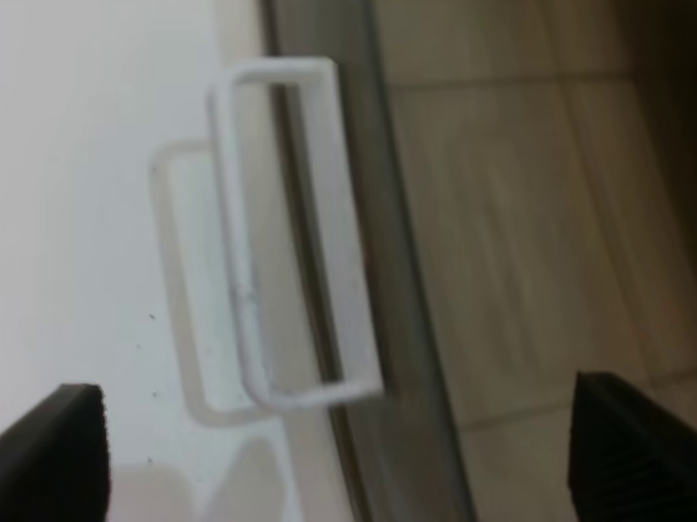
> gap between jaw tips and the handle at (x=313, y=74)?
13.3 cm
